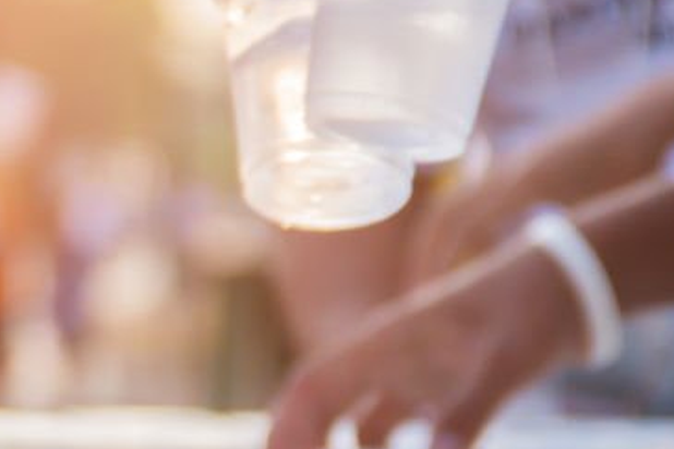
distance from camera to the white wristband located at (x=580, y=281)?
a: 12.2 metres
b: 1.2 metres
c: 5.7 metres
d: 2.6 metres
b: 1.2 metres

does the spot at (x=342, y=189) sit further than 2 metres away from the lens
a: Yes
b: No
b: No

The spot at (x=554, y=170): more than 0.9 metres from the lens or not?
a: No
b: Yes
b: Yes

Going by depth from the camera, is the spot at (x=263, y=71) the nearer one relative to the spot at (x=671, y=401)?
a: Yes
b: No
a: Yes

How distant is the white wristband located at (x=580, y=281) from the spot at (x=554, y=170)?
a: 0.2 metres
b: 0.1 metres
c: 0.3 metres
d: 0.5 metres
c: 0.3 metres

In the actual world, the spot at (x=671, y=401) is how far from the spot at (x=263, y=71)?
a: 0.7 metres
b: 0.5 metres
a: 0.7 metres

